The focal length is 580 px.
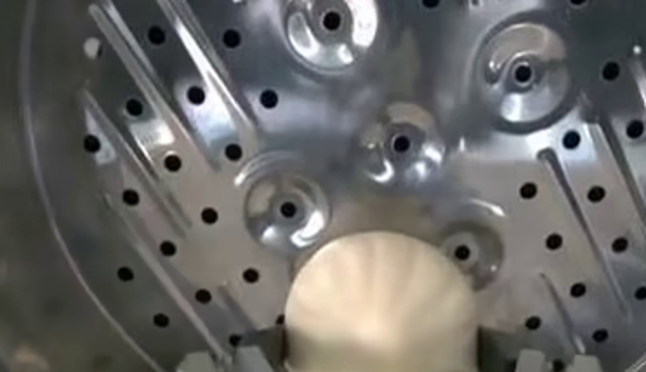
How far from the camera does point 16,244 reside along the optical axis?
0.687 feet

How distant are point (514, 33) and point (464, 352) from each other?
0.12 m

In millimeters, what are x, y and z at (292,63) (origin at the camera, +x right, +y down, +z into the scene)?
(-11, -45, 214)

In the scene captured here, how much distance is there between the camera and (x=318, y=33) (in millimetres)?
211

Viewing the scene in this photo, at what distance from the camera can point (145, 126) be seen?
8.85 inches

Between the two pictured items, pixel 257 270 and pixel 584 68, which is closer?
pixel 584 68

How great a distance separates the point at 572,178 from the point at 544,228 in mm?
23

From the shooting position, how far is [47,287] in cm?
21.8

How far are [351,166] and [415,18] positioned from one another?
59mm

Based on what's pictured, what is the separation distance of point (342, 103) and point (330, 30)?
2.7 cm

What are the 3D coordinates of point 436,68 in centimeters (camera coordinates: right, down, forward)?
(4.2, -4.3, 21.2)

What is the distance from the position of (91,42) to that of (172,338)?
0.409 ft

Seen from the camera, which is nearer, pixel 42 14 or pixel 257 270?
pixel 42 14

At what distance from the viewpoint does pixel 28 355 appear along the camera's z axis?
0.19 metres

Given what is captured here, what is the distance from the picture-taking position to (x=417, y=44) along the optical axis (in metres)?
0.21

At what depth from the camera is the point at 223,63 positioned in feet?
0.71

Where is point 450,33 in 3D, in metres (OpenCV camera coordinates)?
(0.046, -0.055, 0.208)

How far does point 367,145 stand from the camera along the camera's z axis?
221 millimetres

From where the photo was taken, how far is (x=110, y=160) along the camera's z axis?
9.01 inches

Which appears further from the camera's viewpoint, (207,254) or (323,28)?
(207,254)

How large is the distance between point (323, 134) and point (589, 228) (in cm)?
11.2
